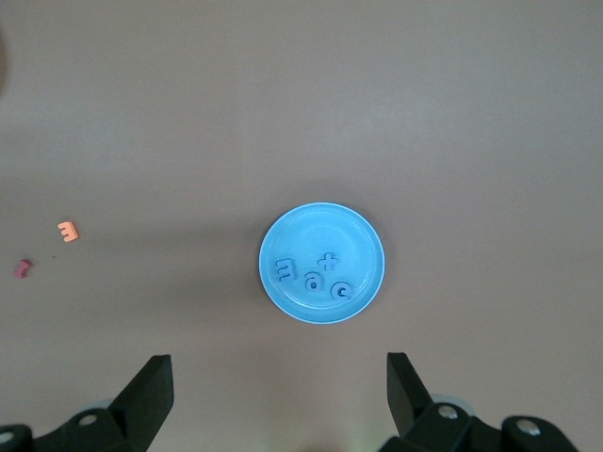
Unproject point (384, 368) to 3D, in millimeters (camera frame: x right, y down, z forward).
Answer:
(140, 243, 624)

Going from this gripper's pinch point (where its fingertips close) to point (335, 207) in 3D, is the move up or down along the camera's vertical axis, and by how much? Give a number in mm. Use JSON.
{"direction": "up", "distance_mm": 90}

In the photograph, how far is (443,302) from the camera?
600 mm

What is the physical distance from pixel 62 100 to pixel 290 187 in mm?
386

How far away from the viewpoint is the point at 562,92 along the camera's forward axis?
21.15 inches

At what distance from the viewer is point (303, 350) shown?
0.62m

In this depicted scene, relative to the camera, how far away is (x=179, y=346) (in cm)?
63.4

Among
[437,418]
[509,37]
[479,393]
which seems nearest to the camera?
[437,418]

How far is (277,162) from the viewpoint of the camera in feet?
1.88

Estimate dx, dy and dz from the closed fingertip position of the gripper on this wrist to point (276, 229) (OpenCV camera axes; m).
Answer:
(-0.032, -0.057, 0.409)

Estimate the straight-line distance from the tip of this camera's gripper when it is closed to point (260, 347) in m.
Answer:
0.49

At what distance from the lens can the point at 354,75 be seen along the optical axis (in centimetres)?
54.7

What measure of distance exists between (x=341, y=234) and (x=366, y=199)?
6.9 cm

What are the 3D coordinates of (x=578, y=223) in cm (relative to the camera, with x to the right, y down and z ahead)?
(43.2, -0.6, 56.8)

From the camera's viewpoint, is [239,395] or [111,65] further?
[239,395]

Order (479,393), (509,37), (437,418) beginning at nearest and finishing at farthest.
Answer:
(437,418) → (509,37) → (479,393)

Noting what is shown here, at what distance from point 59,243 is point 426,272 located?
0.61 m

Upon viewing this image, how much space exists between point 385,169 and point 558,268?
0.32 metres

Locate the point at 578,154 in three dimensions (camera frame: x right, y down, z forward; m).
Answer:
(0.419, -0.111, 0.551)

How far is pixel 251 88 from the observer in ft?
1.82

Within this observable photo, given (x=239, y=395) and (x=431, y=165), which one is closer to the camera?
(x=431, y=165)

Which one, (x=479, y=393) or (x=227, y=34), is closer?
(x=227, y=34)

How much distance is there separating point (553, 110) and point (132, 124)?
647 mm

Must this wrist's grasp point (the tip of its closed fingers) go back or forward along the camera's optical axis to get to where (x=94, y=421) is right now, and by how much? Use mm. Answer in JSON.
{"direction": "back", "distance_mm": 62}

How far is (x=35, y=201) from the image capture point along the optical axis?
0.60 m

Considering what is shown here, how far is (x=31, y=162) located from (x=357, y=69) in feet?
1.78

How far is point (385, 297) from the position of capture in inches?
23.72
